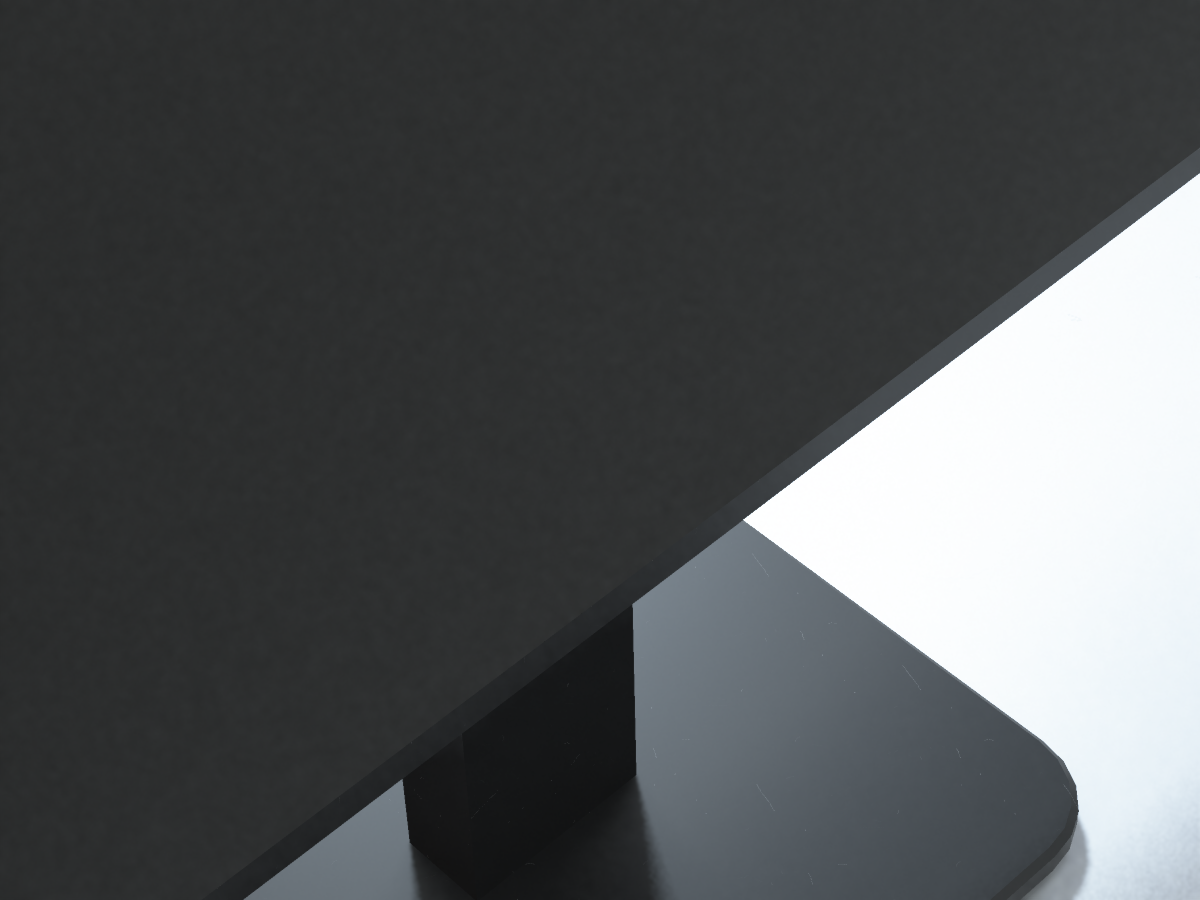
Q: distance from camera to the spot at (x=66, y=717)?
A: Approximately 59.0 cm.
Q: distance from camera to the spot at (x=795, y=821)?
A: Approximately 78.5 cm.
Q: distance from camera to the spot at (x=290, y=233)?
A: Approximately 56.1 cm.
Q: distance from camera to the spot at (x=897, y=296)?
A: Approximately 73.8 cm.
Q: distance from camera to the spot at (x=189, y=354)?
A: Approximately 55.8 cm.
